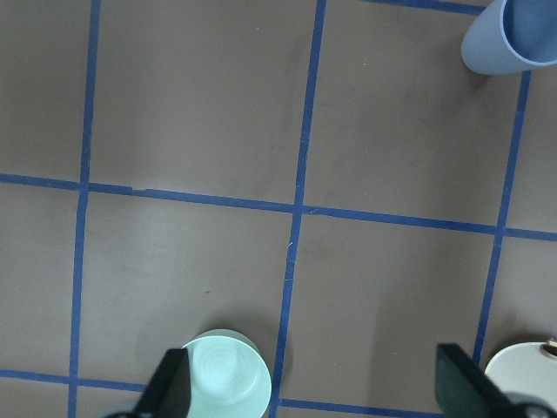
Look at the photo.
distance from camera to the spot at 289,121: 44.8 centimeters
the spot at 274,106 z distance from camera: 44.6 centimeters
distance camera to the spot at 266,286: 47.1 centimeters
